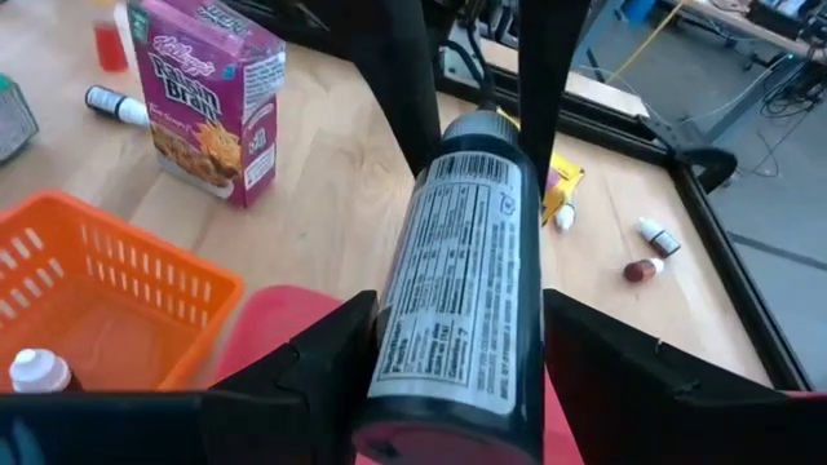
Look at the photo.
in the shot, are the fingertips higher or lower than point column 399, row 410 higher
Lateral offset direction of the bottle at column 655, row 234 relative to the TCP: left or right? right
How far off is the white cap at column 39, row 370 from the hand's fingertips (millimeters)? 181
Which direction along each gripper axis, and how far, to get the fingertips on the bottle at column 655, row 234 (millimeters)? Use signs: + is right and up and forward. 237, -96, 309
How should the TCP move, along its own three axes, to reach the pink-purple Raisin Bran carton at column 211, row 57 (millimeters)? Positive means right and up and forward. -120, 66, 143
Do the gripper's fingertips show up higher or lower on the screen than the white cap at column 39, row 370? higher
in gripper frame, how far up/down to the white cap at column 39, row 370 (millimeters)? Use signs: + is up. -57
